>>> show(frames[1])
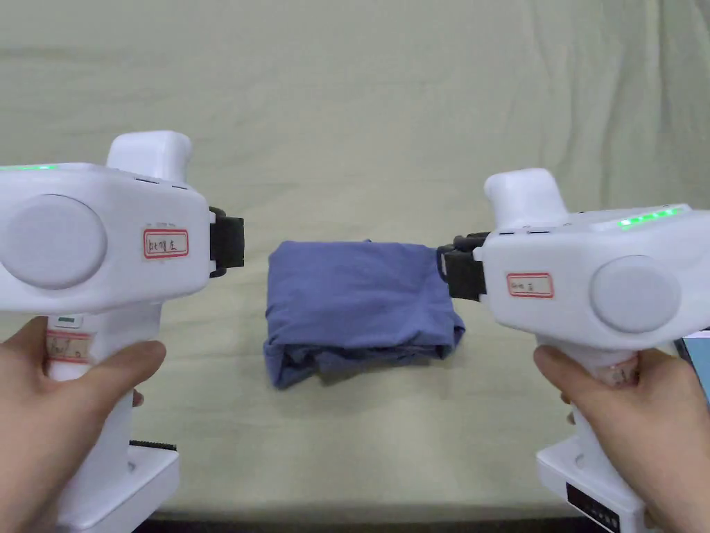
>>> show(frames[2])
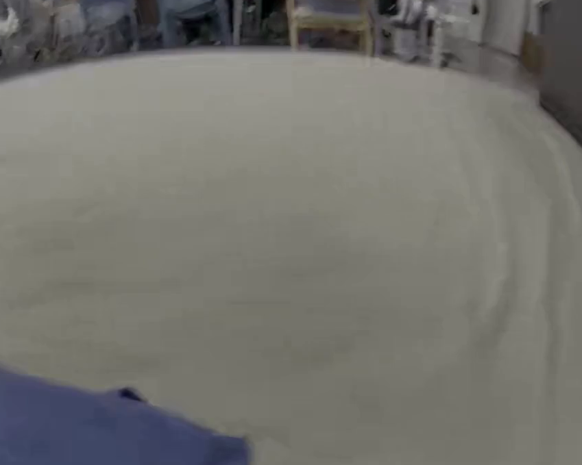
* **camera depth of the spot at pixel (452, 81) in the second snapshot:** 41.5 in.
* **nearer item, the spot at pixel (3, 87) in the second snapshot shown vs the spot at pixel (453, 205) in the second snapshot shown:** The spot at pixel (453, 205) in the second snapshot shown.
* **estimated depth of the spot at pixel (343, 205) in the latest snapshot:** 19.0 in.
